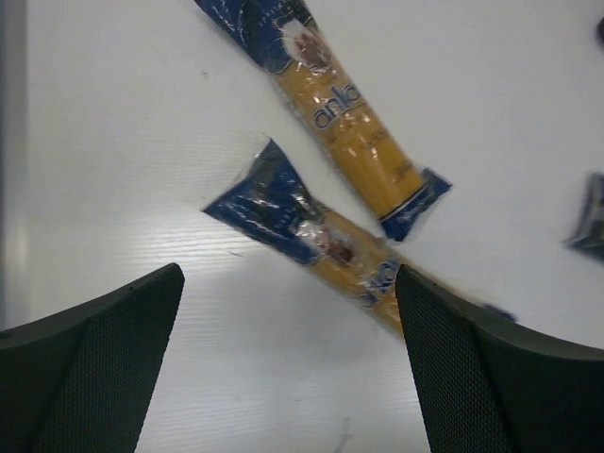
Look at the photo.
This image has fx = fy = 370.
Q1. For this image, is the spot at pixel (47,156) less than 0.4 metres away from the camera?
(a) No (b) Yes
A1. (b)

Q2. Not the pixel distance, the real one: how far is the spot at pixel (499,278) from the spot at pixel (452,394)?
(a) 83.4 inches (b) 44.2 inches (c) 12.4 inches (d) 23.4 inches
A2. (c)

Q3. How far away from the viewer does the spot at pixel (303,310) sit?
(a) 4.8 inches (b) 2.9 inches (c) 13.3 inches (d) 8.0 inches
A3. (c)

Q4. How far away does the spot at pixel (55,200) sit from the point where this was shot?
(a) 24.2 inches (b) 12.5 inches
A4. (b)

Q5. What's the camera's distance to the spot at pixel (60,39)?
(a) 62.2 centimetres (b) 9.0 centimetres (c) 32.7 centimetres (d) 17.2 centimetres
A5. (c)

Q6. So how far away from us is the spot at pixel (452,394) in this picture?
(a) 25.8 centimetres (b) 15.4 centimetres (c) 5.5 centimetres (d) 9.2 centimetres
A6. (d)

